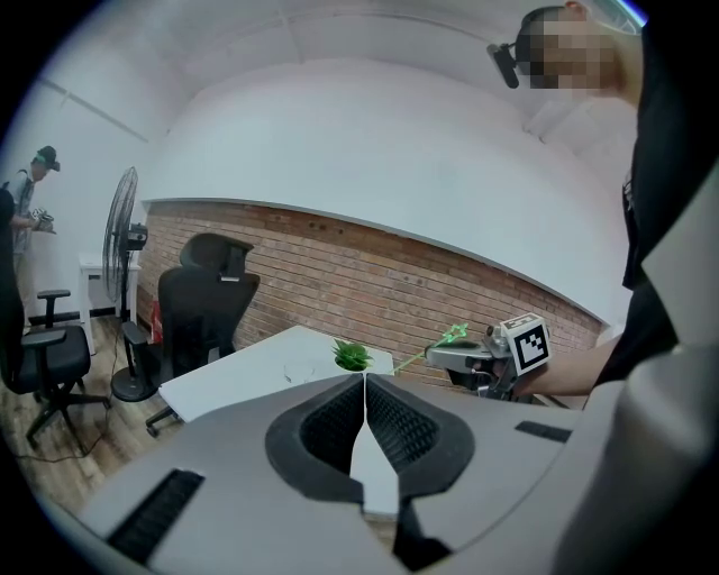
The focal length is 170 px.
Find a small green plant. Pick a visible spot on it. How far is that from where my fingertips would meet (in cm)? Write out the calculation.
Where the fingertips would meet: pixel (372, 366), depth ≈ 11.0 cm
Small green plant: pixel (351, 356), depth ≈ 52.1 cm
Forward = object depth - fingertip depth = 52.1 - 11.0 = 41.1 cm
Right of the fingertips ≈ -3.9 cm
Down from the fingertips ≈ 16.6 cm
Distance = √(forward² + right² + down²) = √(41.1² + (-3.9)² + 16.6²) = 44.5 cm
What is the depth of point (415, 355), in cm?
99.4
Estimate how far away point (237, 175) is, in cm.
89.4
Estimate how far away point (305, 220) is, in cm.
100.7
